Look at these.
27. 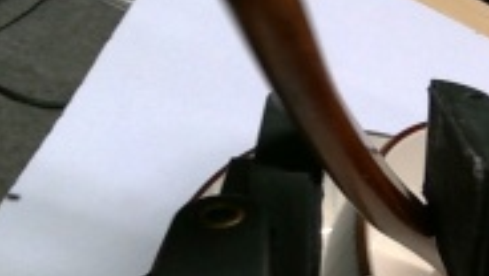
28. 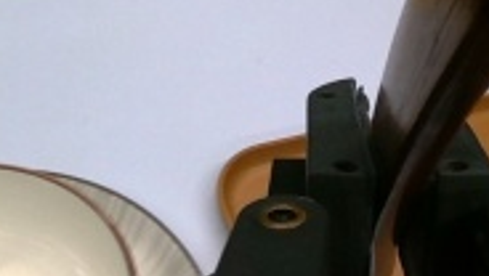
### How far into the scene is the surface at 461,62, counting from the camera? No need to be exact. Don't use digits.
two inches

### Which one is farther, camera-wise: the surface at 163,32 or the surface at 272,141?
the surface at 163,32

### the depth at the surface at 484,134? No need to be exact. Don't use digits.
fifteen inches

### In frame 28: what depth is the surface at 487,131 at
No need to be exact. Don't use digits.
fifteen inches

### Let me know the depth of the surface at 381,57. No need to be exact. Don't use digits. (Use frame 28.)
sixteen inches

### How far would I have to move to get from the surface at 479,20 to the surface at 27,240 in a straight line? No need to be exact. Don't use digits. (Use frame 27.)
fifteen inches

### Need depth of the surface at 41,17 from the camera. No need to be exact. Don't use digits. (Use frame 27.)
forty-seven inches

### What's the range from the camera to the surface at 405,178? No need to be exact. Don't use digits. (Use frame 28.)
three inches

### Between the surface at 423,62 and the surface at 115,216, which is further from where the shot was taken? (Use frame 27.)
the surface at 423,62

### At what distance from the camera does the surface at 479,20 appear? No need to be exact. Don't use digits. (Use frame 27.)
seventeen inches

